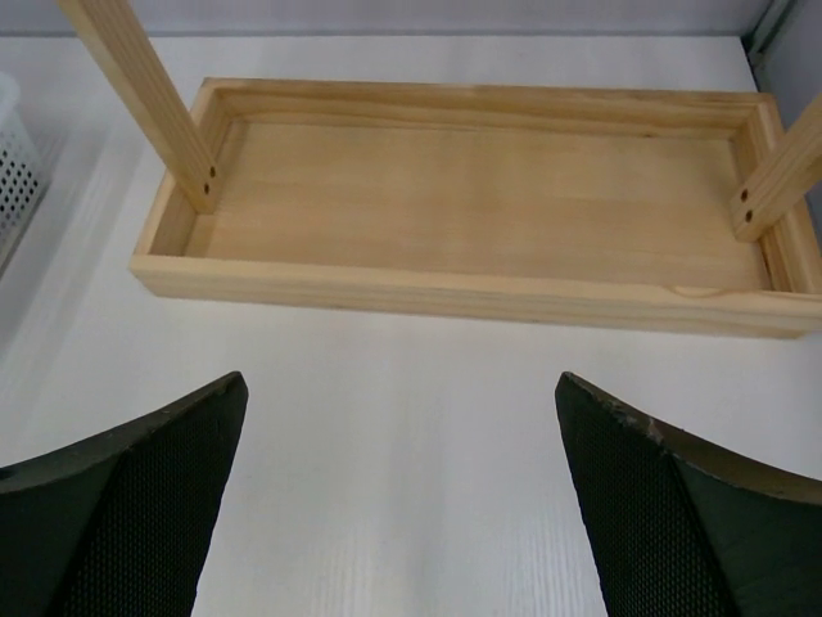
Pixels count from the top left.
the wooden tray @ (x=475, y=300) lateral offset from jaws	Right 57 mm
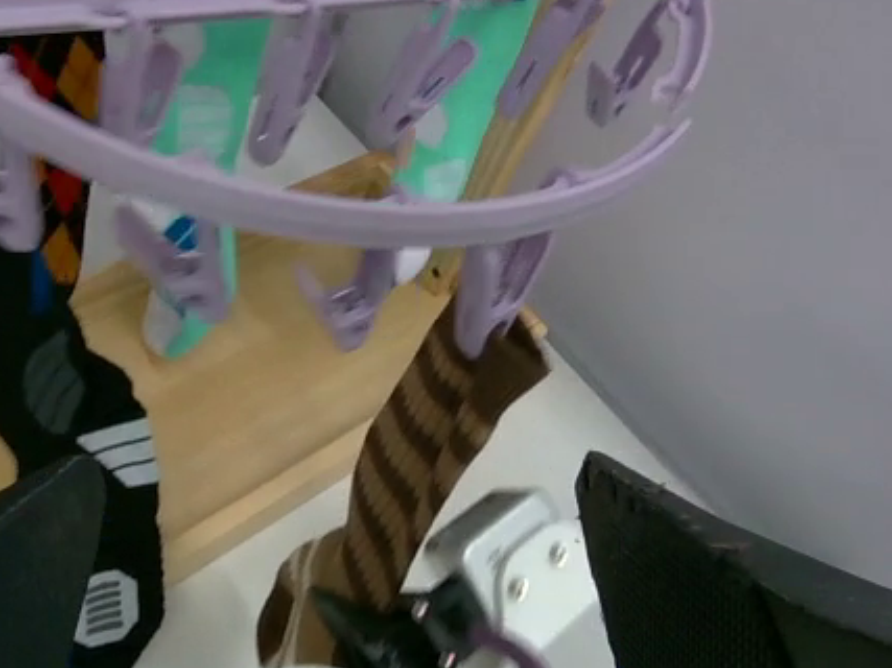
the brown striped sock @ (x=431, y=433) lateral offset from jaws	Right 36 mm
